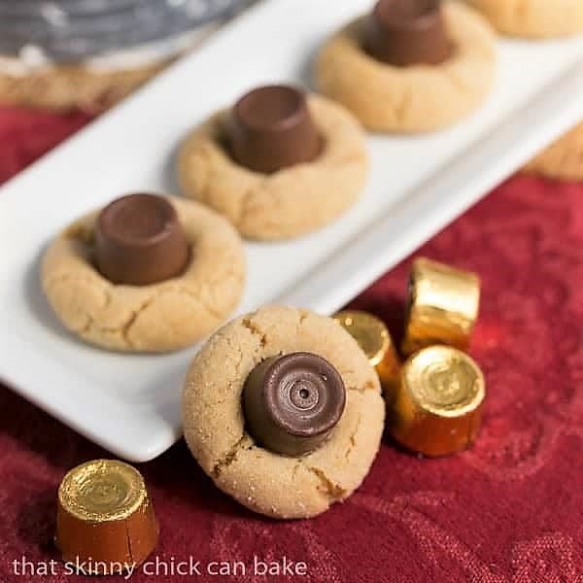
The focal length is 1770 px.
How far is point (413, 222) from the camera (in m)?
0.395
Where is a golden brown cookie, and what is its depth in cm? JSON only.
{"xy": [237, 444], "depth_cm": 35.2}
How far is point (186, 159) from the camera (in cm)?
41.7
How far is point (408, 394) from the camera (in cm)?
36.6
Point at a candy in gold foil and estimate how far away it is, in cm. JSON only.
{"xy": [105, 518], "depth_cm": 34.0}
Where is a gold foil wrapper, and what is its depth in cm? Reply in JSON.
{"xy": [437, 401], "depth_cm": 36.6}
